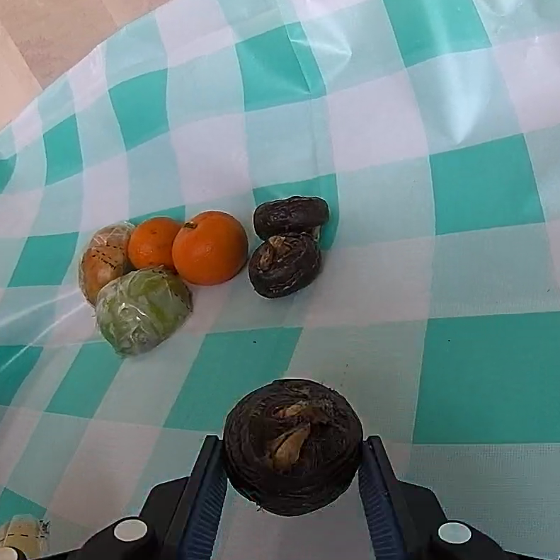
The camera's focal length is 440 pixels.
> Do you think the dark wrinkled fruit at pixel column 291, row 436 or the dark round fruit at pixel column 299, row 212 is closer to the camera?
The dark wrinkled fruit
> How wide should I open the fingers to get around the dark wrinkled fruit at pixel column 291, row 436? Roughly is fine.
~37mm
